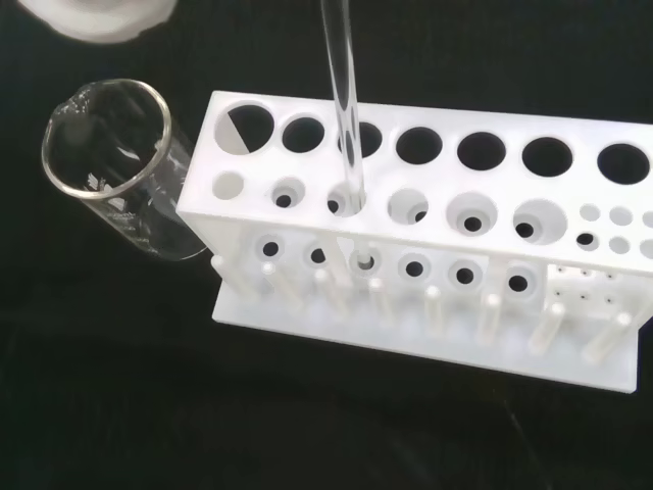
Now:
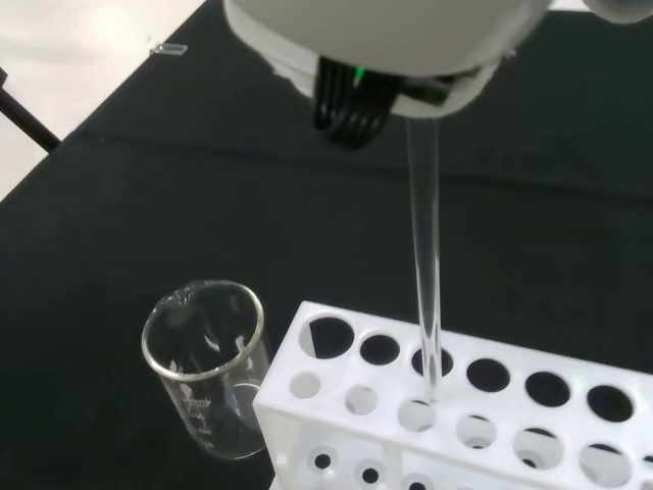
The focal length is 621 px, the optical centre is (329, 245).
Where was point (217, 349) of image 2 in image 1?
[136, 157]
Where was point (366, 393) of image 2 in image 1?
[295, 184]
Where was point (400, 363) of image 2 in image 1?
[326, 147]
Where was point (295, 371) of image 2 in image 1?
[215, 172]
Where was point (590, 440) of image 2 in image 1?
[524, 199]
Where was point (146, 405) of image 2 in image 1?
[83, 219]
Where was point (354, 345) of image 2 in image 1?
[275, 134]
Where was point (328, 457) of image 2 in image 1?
[275, 245]
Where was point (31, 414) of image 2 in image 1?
out of view
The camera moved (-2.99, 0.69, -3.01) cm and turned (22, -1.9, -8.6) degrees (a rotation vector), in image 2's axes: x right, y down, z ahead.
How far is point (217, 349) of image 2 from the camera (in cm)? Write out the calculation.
Same point in image 1: (136, 157)
Lens distortion: small
Corrected for the turn = (136, 157) rotated by (-22, 1.9, 8.6) degrees = (154, 371)
Disparity in x = 154 - 217 = -63 px
Pixels from centre = 154 - 329 = -175 px
Depth = (focal length * move right - pixels from centre * move ahead) / disparity = (621 * (-2.99) - (-175) * (-3.01)) / (-63) = (-1856.79 - 526.75) / (-63) = -2383.54 / (-63) = 37.8 cm
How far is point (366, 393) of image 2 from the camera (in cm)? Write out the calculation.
Same point in image 1: (295, 184)
Lens distortion: small
Corrected for the turn = (295, 184) rotated by (-22, 1.9, 8.6) degrees = (306, 424)
Disparity in x = 306 - 366 = -60 px
Pixels from centre = 306 - 329 = -23 px
Depth = (focal length * move right - pixels from centre * move ahead) / disparity = (621 * (-2.99) - (-23) * (-3.01)) / (-60) = (-1856.79 - 69.23) / (-60) = -1926.02 / (-60) = 32.1 cm
